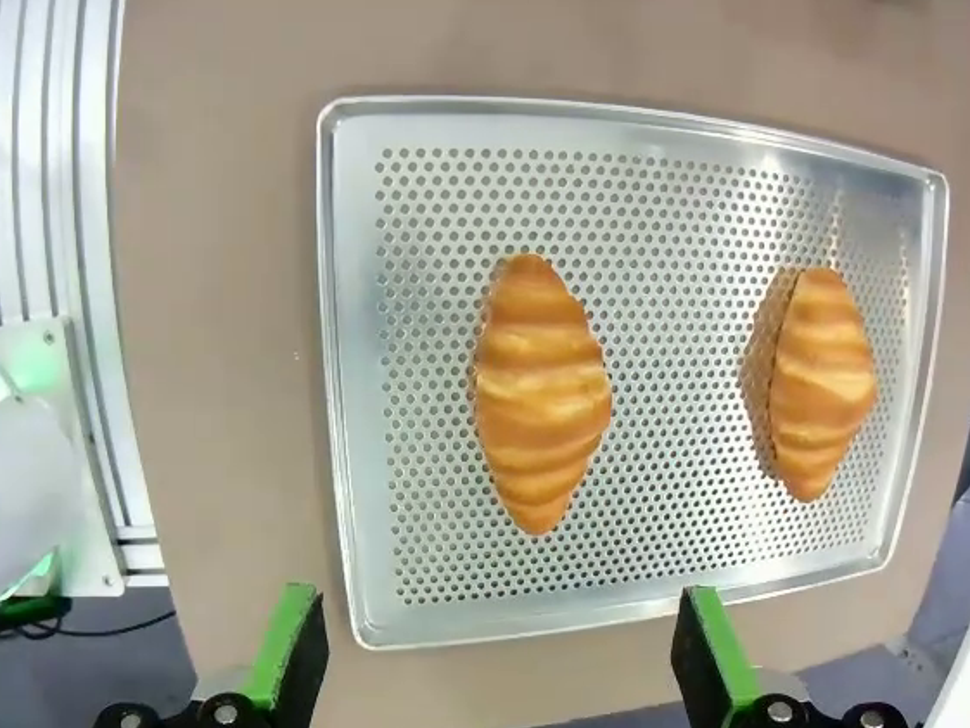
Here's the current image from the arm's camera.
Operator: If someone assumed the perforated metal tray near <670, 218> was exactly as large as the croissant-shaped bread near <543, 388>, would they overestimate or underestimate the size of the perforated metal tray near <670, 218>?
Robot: underestimate
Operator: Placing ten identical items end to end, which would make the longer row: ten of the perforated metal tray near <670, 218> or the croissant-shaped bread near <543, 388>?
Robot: the perforated metal tray
